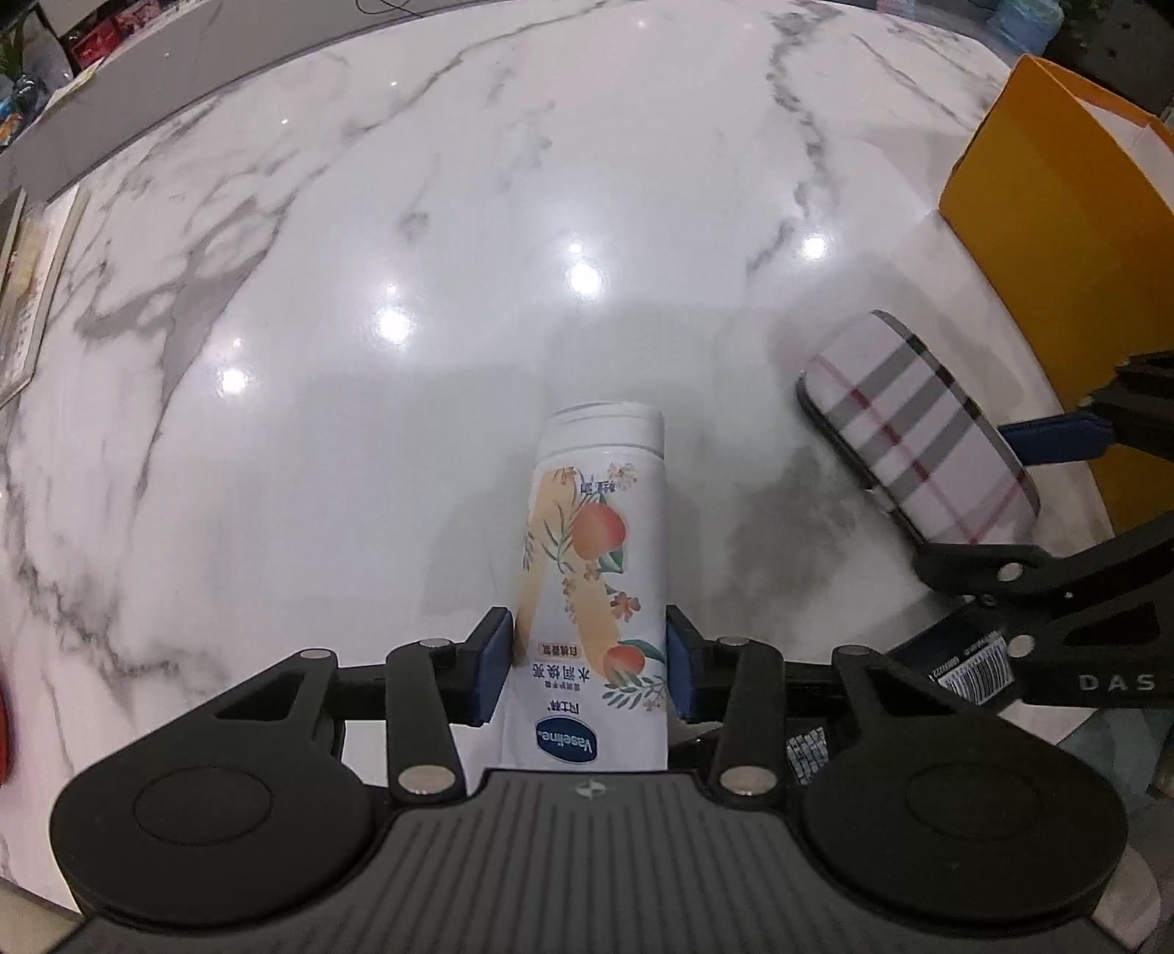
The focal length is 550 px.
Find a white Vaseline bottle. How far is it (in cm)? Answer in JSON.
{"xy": [588, 677], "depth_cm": 12.7}
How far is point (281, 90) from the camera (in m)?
0.273
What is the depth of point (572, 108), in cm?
24.5
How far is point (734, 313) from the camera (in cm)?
20.1
